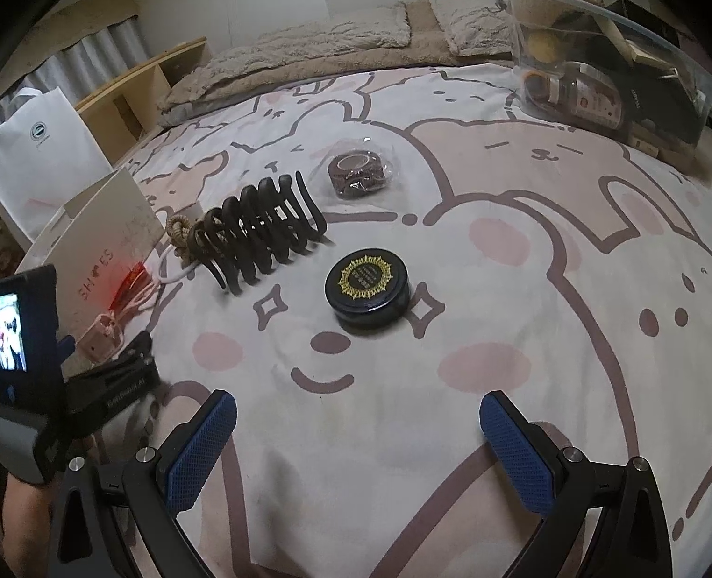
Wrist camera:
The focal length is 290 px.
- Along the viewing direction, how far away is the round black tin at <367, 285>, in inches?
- Approximately 6.3 inches.
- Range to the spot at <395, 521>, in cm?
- Approximately 9.6 centimetres.
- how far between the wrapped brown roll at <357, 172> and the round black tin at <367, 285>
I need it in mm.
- Approximately 114 millimetres.
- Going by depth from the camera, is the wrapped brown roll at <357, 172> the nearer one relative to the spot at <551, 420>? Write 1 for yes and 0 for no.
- 0
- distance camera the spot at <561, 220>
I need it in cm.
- Approximately 18.0 centimetres.
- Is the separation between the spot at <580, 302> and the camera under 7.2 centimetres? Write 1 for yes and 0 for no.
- 0
